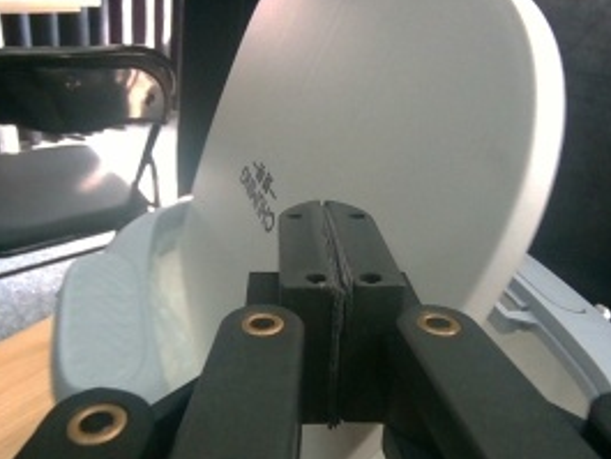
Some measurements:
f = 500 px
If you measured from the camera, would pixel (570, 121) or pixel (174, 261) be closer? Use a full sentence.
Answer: Measured from the camera, the closer of pixel (570, 121) and pixel (174, 261) is pixel (174, 261).
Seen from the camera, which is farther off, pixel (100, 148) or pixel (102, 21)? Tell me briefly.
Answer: For pixel (100, 148) versus pixel (102, 21), the deeper object is pixel (102, 21).
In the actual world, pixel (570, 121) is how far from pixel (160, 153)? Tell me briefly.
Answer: The estimated distance from pixel (160, 153) to pixel (570, 121) is 92.7 cm.
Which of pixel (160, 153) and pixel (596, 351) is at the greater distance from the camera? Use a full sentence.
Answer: Looking at pixel (160, 153) and pixel (596, 351), the one further back is pixel (160, 153).
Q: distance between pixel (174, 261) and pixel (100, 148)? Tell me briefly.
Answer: The distance of pixel (174, 261) from pixel (100, 148) is about 114.9 cm.
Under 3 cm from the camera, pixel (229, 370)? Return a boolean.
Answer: False
